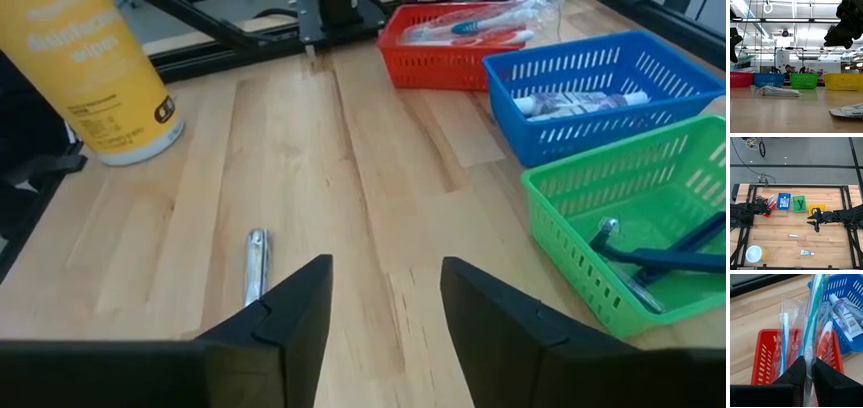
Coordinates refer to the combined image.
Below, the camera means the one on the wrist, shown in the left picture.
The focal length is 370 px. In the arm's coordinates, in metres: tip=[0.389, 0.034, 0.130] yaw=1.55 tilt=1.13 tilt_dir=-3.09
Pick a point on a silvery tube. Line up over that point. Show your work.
Silvery tube: at (255, 261)
Going straight down, the gripper lands at: (417, 405)
Error right in the image ≈ -0.115 m
Error up in the image ≈ 0.107 m
Image right, in the arm's axes = (cos(yaw), sin(yaw)) = (cos(1.55), sin(1.55)) = (0.021, 1.000)
Image up, in the arm's axes = (-sin(yaw), cos(yaw)) = (-1.000, 0.021)
Move = error right × image right + error up × image up = -0.115 × (0.021, 1.000) + 0.107 × (-1.000, 0.021) = (-0.109, -0.113) m
Target = tip + move = (0.389, 0.034) + (-0.109, -0.113) = (0.280, -0.079) m
Length of the move = √((-0.109)² + (-0.113)²) = 0.157 m
Lined up already (within 0.02 m)? 0.157 ≥ 0.02, so no
